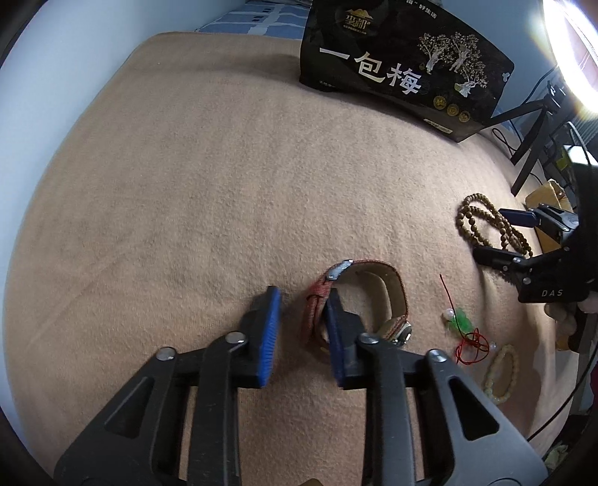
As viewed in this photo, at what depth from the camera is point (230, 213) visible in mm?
135

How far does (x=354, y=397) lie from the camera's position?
105 mm

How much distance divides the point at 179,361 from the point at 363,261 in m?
0.101

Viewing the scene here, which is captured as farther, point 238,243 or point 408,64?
point 408,64

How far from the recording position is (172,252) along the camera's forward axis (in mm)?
118

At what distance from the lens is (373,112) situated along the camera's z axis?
21.3cm

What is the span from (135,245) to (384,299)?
156 millimetres

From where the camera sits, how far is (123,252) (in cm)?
11.0

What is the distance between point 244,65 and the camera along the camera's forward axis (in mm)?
210

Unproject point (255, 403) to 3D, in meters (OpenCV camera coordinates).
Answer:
(-0.023, 0.087, 0.095)

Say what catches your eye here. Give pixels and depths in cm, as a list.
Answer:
- red-banded wristwatch (364, 295): 13.0 cm

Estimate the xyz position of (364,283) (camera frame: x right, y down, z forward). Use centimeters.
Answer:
(3.9, 2.9, 13.3)

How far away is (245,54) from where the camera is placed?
0.225 m

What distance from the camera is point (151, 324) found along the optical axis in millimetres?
99

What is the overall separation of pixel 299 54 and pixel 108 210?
29.7 centimetres

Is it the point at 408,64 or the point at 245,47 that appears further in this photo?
the point at 245,47

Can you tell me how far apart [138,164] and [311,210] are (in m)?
0.133

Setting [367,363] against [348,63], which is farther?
[348,63]
